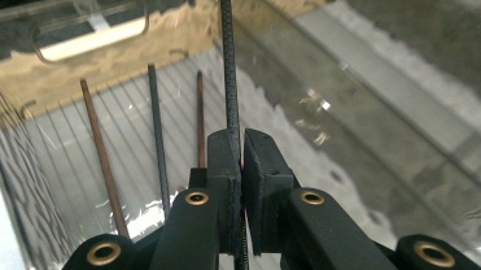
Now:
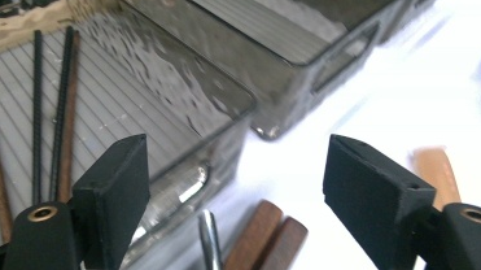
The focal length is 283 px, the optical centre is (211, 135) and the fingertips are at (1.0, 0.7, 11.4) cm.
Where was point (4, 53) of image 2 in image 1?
[116, 87]
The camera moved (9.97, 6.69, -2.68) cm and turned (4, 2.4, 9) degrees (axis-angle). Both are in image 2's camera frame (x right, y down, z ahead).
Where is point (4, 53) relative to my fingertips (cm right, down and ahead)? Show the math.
Same point in image 1: (116, 87)
Lens distortion: small
Corrected for the turn = (116, 87) rotated by (-4, -2.4, -9) degrees = (99, 123)
Disparity in x = 99 - 4 = 95 px
Pixels from centre = 99 - 211 = -112 px
Depth = (focal length × move right - pixels from centre × move ahead) / disparity = (283 × 9.97 - (-112) × (-2.68)) / 95 = (2821.51 - 300.16) / 95 = 2521.35 / 95 = 26.5 cm
Right of the camera ≈ -19.7 cm
Down from the camera ≈ -7.7 cm
Offset = (right, down, depth) - fingertips = (-19.7, -7.7, 26.5) - (1.0, 0.7, 11.4) = (-20.7, -8.4, 15.1) cm
Would the fingertips close on that exact spot? no
